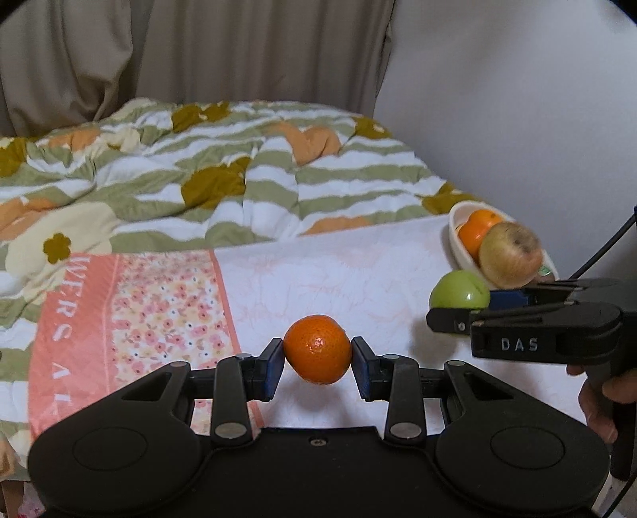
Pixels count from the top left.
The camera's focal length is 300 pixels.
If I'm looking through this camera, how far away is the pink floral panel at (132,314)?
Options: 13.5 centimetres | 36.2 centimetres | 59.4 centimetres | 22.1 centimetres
22.1 centimetres
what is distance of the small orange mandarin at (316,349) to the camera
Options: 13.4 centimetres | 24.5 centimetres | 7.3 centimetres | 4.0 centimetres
13.4 centimetres
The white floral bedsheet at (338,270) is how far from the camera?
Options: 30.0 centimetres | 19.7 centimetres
30.0 centimetres
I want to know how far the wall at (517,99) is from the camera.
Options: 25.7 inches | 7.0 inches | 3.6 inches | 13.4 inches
25.7 inches
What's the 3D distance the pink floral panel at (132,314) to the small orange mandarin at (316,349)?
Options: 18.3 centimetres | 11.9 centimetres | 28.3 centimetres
18.3 centimetres
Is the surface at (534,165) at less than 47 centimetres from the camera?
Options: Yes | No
No
